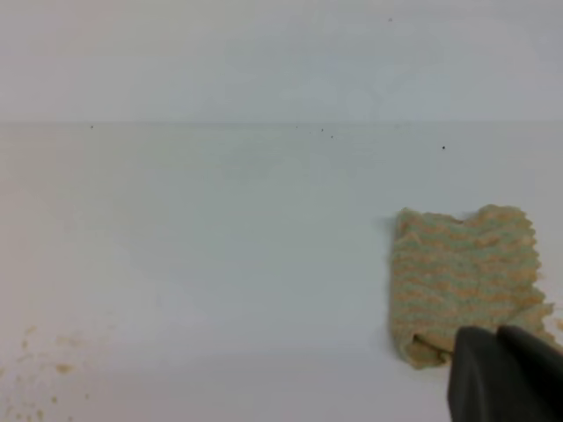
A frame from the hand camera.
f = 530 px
distance camera to the table located at [221, 265]: 0.405 m
the spot at pixel [380, 32]/the spot at pixel [463, 215] closer to camera: the spot at pixel [463, 215]
the spot at pixel [76, 322] depth: 0.360 m
the spot at pixel [125, 303] depth value: 0.375 m
camera depth of the spot at pixel [507, 286]: 0.398 m
lens-to-spot at pixel [546, 286] distance: 0.405 m
